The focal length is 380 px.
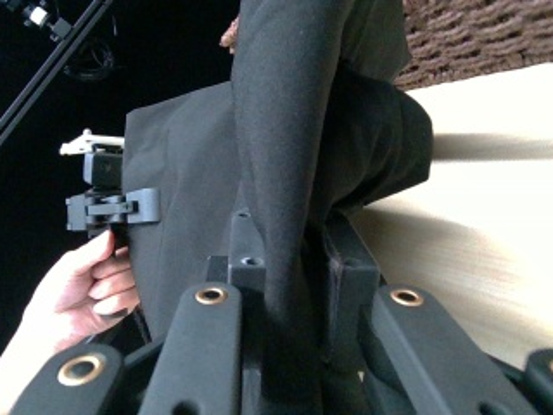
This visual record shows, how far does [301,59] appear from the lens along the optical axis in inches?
3.02

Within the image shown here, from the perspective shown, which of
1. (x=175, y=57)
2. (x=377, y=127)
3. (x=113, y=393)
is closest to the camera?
(x=113, y=393)

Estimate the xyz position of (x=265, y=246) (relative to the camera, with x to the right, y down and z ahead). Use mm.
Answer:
(-3, 9, 85)

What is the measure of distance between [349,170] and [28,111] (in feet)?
3.606

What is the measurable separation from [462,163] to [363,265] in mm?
164

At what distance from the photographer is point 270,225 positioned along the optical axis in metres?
0.083

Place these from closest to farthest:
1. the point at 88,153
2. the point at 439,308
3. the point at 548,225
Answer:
the point at 439,308 < the point at 548,225 < the point at 88,153

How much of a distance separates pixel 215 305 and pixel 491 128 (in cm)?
20.3

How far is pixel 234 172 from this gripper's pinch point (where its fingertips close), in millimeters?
77

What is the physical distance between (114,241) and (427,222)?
0.765ft

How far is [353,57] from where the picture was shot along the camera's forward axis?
0.107 meters

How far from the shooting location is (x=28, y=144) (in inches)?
38.24

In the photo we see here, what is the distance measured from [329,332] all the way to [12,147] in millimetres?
1140

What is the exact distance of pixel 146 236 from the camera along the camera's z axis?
10.60 inches

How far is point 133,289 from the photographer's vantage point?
1.076 feet

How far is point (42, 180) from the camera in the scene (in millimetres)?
1013

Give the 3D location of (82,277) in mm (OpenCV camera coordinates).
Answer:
(-167, 60, 309)

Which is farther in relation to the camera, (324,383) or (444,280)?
(444,280)

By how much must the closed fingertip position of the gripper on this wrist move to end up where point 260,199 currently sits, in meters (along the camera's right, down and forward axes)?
(-0.004, -0.008, -0.027)

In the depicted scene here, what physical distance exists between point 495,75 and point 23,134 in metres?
1.094

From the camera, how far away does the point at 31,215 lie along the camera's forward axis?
101.6 centimetres

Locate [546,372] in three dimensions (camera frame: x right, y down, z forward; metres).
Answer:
(0.040, 0.024, 0.058)

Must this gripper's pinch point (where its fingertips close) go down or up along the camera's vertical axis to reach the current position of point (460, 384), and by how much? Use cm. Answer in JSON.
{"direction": "down", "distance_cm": 1.8}

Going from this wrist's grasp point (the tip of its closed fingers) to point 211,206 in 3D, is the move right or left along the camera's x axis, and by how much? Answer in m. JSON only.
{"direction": "left", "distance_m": 0.033}

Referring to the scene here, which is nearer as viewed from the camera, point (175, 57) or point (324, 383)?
point (324, 383)

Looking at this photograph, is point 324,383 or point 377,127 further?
point 377,127

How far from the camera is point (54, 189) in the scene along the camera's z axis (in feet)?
3.402
